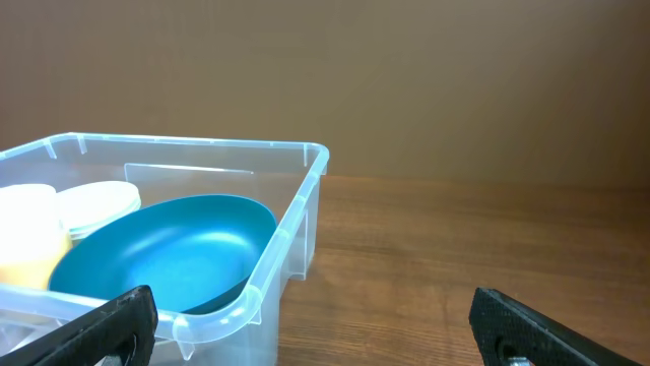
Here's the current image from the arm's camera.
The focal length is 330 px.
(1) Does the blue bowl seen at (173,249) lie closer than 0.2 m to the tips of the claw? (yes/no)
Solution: no
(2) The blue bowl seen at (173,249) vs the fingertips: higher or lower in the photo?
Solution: The blue bowl seen at (173,249) is higher in the photo.
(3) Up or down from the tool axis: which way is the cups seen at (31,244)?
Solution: You'd move down.
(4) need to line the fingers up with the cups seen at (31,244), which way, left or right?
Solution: From what I can see, left.
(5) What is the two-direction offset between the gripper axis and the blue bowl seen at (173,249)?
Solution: Shift 0.173 m left and 0.157 m down.
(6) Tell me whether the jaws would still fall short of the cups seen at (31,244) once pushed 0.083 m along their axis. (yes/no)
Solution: yes
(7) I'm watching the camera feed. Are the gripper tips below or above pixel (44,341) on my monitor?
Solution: The gripper tips appear above pixel (44,341) in the shot.
